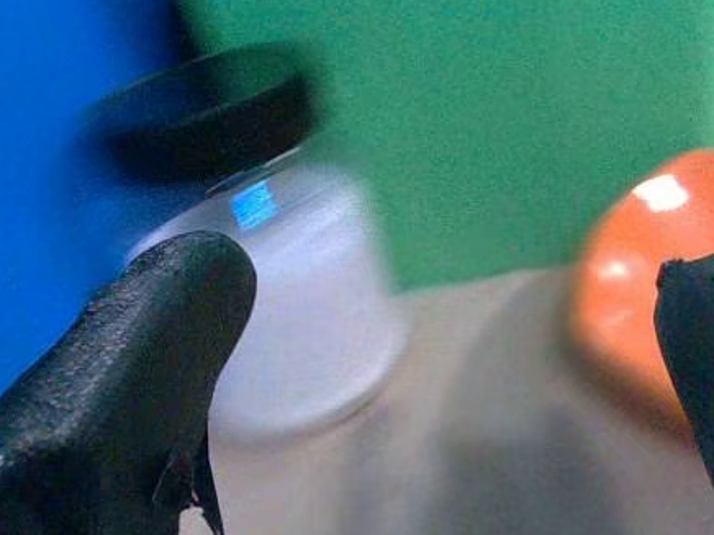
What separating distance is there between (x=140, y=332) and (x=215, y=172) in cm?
17.5

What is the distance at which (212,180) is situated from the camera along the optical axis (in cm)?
24.2

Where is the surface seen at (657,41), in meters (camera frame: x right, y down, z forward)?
(0.141, -0.106, 0.301)

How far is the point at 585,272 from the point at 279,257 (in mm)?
128

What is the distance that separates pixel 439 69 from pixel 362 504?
19.6 cm

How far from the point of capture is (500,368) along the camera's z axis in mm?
318

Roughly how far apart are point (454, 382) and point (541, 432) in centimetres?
5.1

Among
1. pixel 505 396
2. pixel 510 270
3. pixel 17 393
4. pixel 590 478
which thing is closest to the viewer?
pixel 17 393

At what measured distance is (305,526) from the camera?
0.897ft

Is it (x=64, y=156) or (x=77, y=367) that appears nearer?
(x=77, y=367)

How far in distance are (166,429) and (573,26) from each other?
284 millimetres

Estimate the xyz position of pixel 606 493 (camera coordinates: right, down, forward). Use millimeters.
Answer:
(93, 84, 249)

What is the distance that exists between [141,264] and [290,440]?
0.794ft

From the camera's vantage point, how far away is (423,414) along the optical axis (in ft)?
1.004

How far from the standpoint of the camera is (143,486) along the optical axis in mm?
73

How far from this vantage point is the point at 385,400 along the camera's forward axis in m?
0.319

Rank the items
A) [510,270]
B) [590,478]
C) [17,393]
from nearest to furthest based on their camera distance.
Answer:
[17,393] < [590,478] < [510,270]

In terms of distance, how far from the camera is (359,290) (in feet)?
0.970

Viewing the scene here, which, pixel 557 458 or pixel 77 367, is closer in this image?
pixel 77 367

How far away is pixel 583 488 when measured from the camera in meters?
0.254

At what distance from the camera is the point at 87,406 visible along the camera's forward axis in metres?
0.064

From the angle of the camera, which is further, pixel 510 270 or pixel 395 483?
pixel 510 270

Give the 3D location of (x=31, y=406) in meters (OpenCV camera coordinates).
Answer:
(-0.030, 0.013, 0.064)
